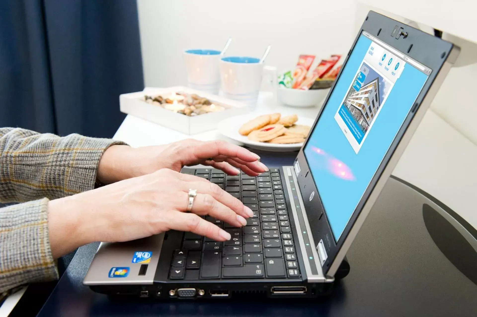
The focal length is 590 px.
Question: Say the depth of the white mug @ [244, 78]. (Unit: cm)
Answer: ~103.9 cm

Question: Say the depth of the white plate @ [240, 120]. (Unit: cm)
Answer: ~96.1 cm

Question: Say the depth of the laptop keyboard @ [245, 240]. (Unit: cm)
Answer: ~59.4 cm

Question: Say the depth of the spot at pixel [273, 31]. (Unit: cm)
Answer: ~128.5 cm

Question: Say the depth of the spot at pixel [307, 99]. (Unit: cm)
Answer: ~106.7 cm

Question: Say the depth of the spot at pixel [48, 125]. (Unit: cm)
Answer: ~123.3 cm

